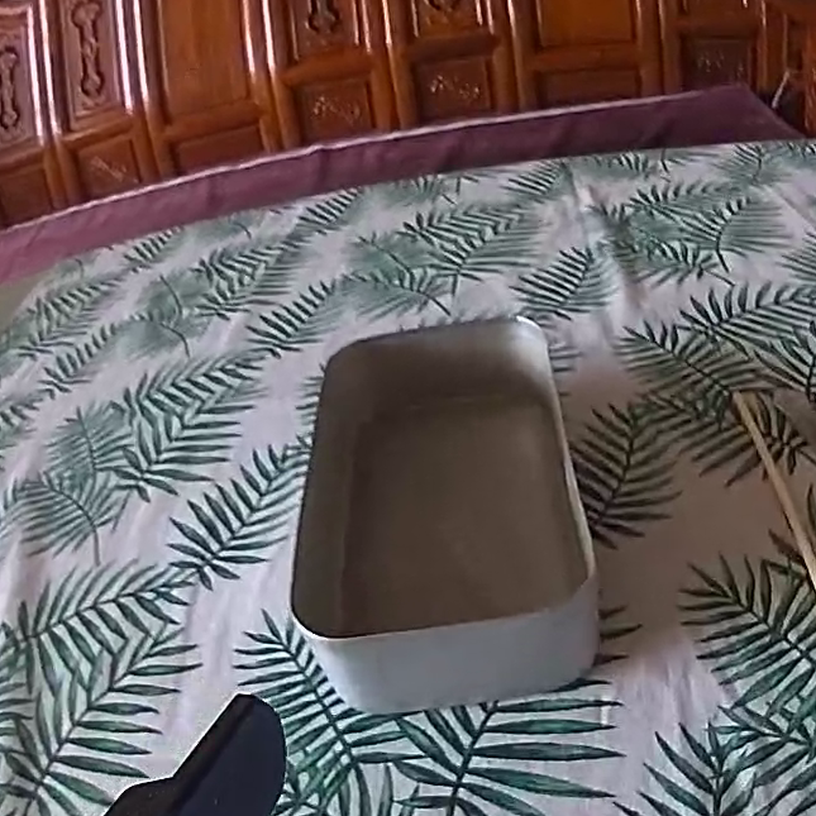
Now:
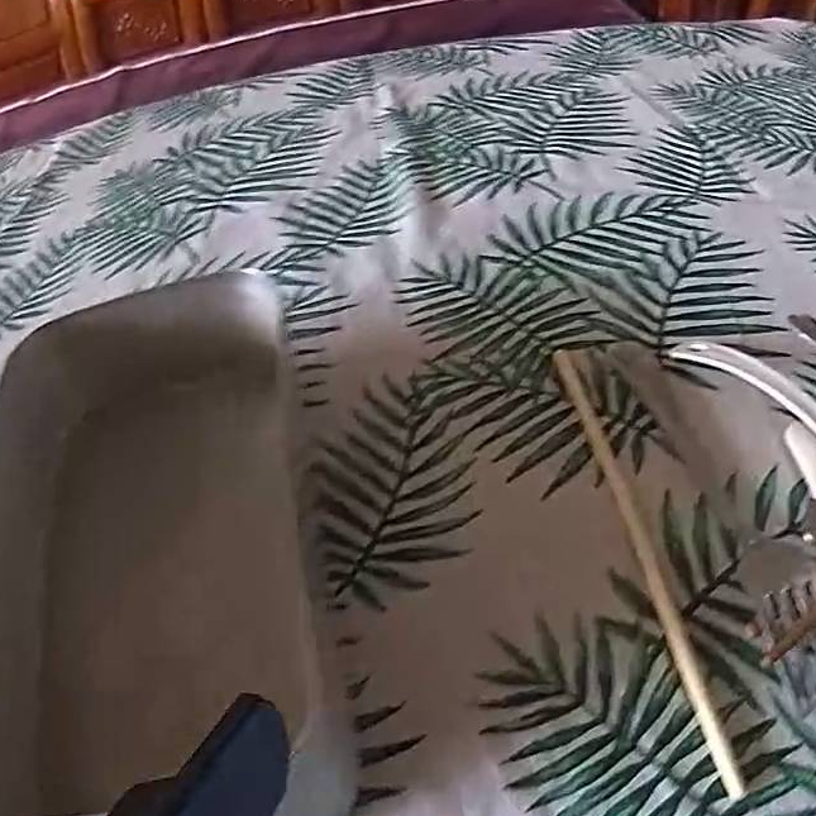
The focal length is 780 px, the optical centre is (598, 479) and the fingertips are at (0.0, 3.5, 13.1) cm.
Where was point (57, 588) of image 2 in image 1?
[359, 529]
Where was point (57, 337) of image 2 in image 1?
[365, 355]
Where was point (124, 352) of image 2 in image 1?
[416, 371]
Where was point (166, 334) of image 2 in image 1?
[451, 360]
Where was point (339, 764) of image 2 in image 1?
[588, 636]
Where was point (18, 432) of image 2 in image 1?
[335, 419]
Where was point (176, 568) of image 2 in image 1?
[461, 518]
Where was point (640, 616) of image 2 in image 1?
[790, 561]
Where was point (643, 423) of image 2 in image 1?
[795, 443]
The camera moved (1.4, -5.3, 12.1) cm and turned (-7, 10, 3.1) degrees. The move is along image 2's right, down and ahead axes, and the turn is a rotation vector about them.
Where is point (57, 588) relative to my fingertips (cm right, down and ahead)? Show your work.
In image 1: (359, 529)
Lens distortion: too large to triangulate
Depth ≈ 23.7 cm
Right of the camera ≈ -20.1 cm
Down from the camera ≈ 4.1 cm
From the fingertips = (right, down, depth) − fingertips = (-20.1, 4.1, 23.7) − (0.0, 3.5, 13.1) = (-20.1, 0.6, 10.6) cm
Would the fingertips close on that exact spot? no
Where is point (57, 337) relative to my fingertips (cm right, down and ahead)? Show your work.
In image 1: (365, 355)
Lens distortion: too large to triangulate
Depth ≈ 25.5 cm
Right of the camera ≈ -21.8 cm
Down from the camera ≈ -5.7 cm
From the fingertips = (right, down, depth) − fingertips = (-21.8, -5.7, 25.5) − (0.0, 3.5, 13.1) = (-21.8, -9.2, 12.4) cm
Would the fingertips close on that exact spot? no
